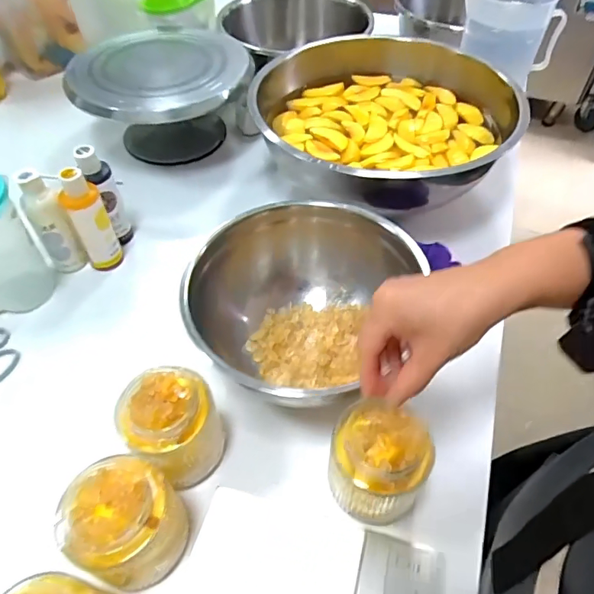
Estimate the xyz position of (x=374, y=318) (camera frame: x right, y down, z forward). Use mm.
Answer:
(55, 15, 334)

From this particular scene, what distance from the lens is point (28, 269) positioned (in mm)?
645

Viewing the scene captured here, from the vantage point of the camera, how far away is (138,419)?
0.412 metres

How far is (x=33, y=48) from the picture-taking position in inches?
40.20

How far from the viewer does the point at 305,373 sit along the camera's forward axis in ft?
1.735

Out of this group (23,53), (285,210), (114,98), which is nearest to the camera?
(285,210)

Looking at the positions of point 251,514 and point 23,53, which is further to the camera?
point 23,53

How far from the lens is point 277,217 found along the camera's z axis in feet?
1.853

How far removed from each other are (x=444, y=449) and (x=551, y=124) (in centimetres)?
248.4

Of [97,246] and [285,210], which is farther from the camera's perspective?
[97,246]

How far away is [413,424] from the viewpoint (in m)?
0.394

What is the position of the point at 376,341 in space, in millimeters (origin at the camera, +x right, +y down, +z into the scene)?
(57, 32, 339)

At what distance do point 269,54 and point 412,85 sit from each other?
0.871 feet

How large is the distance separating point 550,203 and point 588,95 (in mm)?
801

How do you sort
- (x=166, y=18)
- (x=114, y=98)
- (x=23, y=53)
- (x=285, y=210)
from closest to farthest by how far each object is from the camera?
(x=285, y=210) → (x=114, y=98) → (x=166, y=18) → (x=23, y=53)

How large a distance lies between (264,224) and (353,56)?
429 mm

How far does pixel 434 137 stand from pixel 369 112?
0.382 feet

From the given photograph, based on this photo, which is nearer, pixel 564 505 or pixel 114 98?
pixel 564 505

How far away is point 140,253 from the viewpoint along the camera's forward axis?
0.702m

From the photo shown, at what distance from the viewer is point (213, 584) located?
41.2cm

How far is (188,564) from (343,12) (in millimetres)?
1053

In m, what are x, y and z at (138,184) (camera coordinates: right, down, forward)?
(-0.262, -0.186, 0.785)

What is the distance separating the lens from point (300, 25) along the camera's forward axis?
3.383ft
